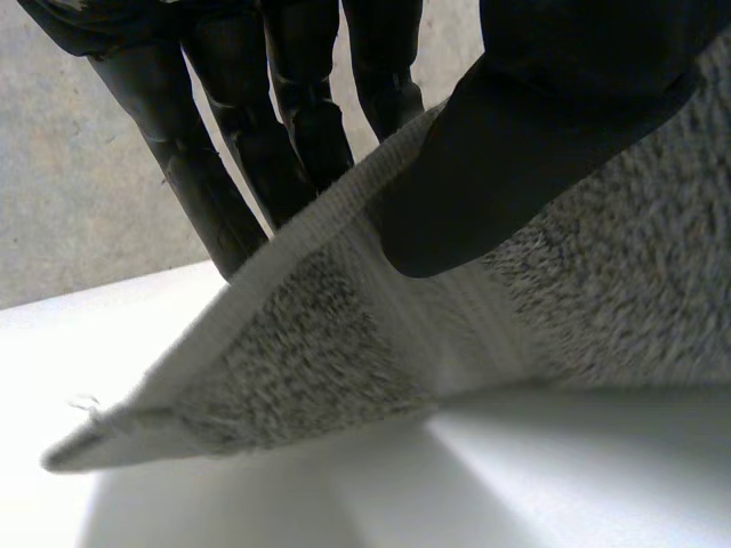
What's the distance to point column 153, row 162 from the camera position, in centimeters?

approximately 49.4 centimetres

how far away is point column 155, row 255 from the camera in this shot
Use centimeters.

approximately 51.2 centimetres

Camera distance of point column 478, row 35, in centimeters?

approximately 62.4 centimetres

